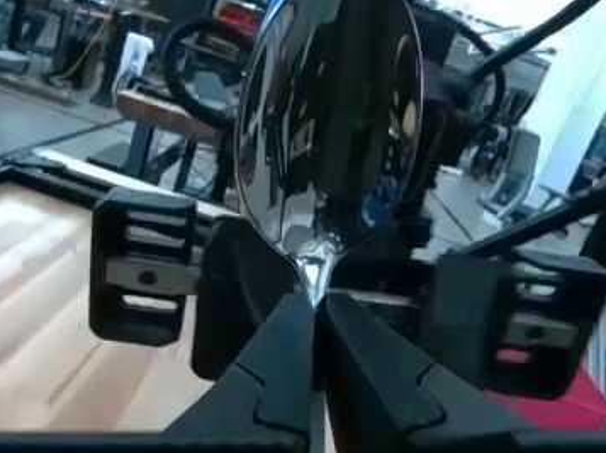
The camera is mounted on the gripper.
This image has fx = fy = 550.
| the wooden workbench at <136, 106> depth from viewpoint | 1690 millimeters. |
